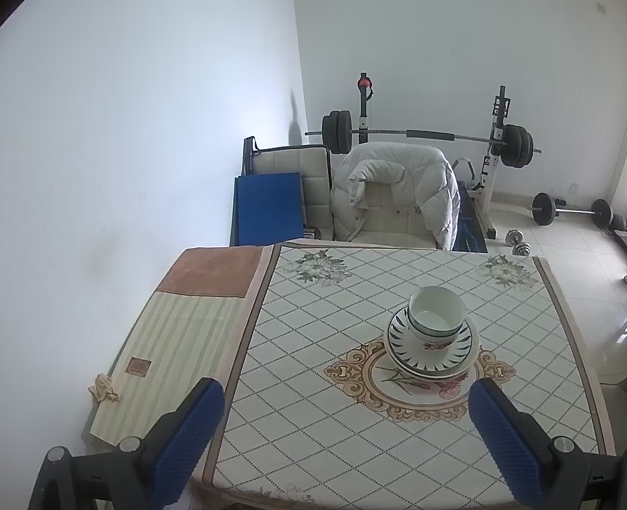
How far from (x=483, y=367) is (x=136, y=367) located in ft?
2.692

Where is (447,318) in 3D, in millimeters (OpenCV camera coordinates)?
(268, 123, 560)

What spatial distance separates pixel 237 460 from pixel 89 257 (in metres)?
0.575

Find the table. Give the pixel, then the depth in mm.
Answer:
[322, 430], 489 mm

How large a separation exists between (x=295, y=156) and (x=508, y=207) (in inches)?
80.00

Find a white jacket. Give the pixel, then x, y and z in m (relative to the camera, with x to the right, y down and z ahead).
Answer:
(397,197), at (0.370, -0.262, 1.314)

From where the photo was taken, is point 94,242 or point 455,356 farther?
point 94,242

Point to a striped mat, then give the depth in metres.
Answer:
[178,345], 0.685 metres

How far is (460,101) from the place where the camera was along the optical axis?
1963 mm

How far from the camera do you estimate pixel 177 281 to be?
2.857 feet

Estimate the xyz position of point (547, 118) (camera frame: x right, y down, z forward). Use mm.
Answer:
(1869, -1222, 1782)

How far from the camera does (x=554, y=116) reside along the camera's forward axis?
1.747 meters

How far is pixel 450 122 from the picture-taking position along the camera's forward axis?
2.094m

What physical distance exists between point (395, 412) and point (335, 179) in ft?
3.616

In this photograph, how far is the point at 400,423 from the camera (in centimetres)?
47.8

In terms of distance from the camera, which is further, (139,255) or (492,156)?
(492,156)

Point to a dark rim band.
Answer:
(434, 333)

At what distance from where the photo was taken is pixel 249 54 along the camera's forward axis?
129.4 cm

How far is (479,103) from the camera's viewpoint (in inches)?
75.71

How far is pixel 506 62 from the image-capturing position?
164.7 cm

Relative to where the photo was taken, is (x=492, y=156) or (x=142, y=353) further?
(x=492, y=156)
